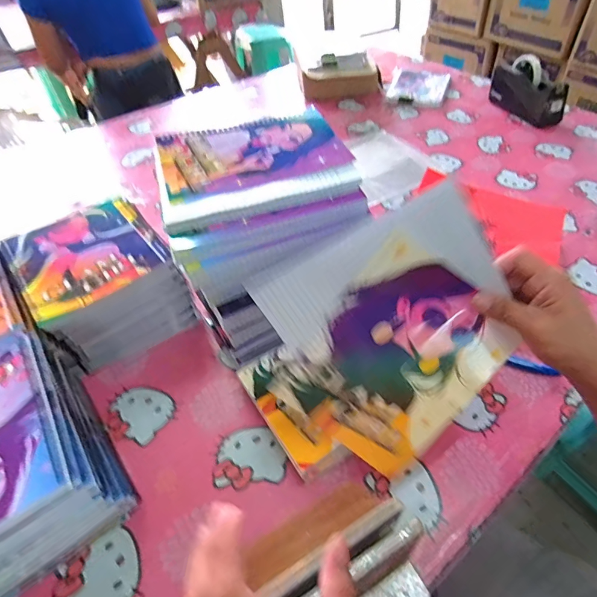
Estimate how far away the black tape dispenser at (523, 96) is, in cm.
99.0
